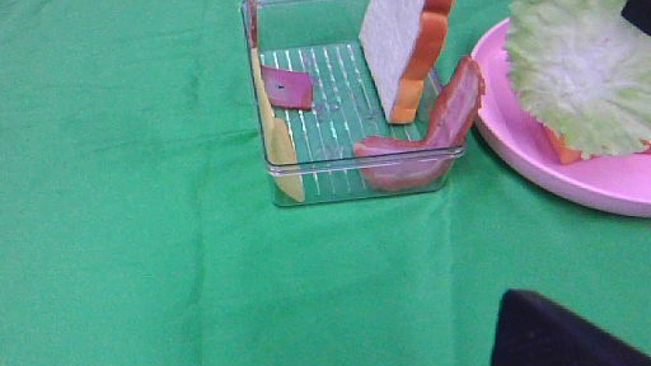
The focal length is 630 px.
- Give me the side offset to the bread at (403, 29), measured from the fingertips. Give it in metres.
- Right: 0.120 m
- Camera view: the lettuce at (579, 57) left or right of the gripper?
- Right
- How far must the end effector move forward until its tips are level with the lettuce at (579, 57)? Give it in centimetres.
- Around 31.0 cm
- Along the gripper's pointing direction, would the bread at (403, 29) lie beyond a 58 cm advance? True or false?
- False
